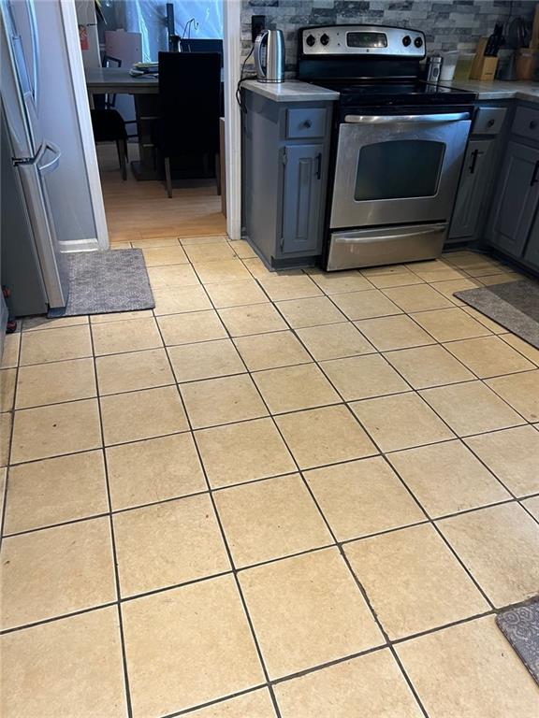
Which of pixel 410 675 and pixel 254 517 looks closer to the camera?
pixel 410 675

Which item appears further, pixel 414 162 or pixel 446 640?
pixel 414 162

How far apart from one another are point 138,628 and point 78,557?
267 millimetres

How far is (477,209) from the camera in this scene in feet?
10.1

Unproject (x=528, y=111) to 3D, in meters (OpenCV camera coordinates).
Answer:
(1.31, -1.25, 2.71)

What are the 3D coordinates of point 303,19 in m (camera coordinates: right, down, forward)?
(0.18, -1.76, 2.76)

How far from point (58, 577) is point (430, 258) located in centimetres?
255

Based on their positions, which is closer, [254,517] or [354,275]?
[254,517]

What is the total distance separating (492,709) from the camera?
108 centimetres

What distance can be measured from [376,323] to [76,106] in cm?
187

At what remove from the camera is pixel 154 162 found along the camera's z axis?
4.67m

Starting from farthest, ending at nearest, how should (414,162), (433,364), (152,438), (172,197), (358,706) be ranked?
(172,197), (414,162), (433,364), (152,438), (358,706)

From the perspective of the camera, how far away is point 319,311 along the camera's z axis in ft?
8.35

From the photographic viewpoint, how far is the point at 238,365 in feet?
7.01

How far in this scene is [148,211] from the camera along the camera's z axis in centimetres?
382

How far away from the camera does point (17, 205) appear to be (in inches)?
84.4

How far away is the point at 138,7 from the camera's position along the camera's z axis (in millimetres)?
5859

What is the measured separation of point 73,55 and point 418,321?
6.91ft

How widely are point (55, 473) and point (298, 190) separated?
1760 mm

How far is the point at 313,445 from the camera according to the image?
1.73 metres

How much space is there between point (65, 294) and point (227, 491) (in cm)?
147

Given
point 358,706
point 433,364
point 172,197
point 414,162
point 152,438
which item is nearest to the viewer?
point 358,706

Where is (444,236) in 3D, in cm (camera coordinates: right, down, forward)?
(99, -70, 304)
